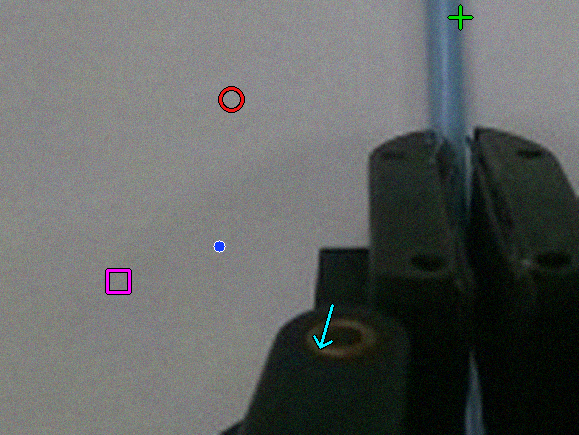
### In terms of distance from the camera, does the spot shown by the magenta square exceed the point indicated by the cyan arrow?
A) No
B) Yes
B

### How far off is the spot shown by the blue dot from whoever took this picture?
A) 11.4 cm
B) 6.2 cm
A

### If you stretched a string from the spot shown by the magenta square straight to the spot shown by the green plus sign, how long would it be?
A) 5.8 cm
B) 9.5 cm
A

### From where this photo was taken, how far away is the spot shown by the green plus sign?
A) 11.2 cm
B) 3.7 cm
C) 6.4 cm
A

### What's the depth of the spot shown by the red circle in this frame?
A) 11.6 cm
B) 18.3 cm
A

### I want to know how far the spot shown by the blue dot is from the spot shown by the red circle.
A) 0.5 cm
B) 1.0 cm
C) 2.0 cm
C

